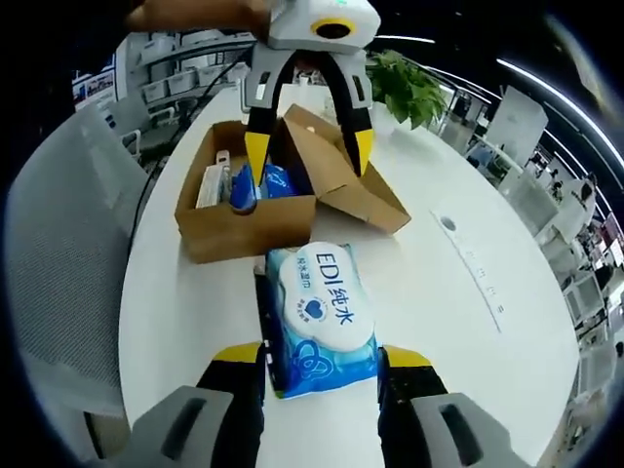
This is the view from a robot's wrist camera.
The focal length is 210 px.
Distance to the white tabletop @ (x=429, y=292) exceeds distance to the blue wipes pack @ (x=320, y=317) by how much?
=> 11.3 cm
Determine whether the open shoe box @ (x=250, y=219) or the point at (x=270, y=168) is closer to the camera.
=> the open shoe box @ (x=250, y=219)
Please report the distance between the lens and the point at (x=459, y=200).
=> 46.6 cm
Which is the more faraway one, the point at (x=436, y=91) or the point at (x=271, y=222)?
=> the point at (x=436, y=91)
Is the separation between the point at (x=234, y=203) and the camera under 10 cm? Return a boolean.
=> false
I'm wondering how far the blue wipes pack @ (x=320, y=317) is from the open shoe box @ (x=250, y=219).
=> 12.4 cm
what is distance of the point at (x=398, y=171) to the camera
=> 47.7 cm
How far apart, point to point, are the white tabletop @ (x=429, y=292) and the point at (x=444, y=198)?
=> 30.4 cm
